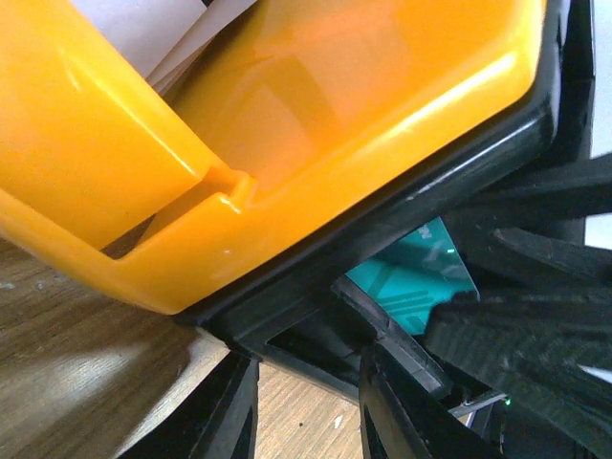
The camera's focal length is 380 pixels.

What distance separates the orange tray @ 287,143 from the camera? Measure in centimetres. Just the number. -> 5.4
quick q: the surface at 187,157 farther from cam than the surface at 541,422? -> no
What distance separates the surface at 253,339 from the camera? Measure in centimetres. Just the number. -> 7.0
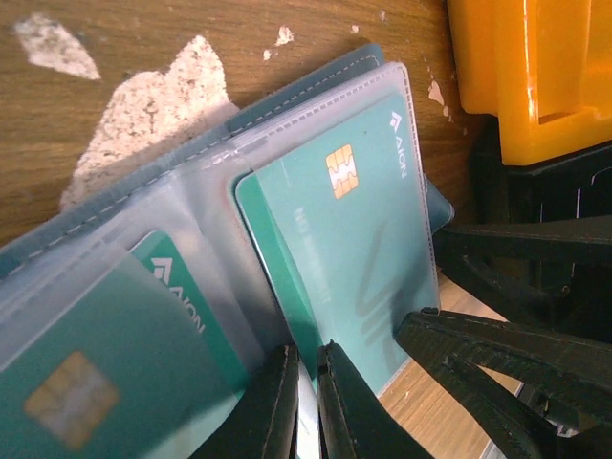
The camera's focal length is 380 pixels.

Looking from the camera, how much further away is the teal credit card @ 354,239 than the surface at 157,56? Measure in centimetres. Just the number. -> 3.0
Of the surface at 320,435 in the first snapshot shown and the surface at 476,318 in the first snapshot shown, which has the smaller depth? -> surface at 476,318 in the first snapshot shown
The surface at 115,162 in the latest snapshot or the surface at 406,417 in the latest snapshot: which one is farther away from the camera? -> surface at 406,417 in the latest snapshot
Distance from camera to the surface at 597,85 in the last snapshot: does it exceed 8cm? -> yes
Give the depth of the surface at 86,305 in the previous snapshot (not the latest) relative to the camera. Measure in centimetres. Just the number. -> 8.0
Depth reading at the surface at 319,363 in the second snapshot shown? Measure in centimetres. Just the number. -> 9.1
